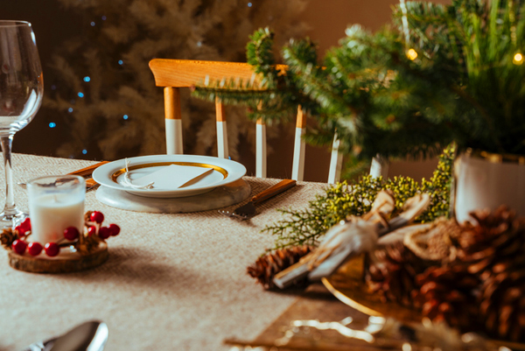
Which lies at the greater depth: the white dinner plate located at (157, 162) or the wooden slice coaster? The white dinner plate
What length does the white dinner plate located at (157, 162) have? ~26.1 cm
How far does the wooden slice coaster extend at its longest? ~12.6 cm
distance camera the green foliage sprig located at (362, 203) ~98.6 cm
